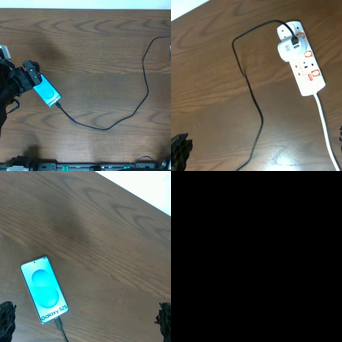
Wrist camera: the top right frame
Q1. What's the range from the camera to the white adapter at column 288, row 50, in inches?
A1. 15.0 in

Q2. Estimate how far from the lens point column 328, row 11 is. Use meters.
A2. 0.418 m

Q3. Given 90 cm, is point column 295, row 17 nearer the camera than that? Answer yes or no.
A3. yes

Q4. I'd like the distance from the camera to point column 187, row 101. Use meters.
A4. 0.528 m

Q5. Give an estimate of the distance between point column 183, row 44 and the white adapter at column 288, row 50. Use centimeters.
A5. 38.2 cm

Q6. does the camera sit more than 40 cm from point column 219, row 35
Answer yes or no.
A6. yes

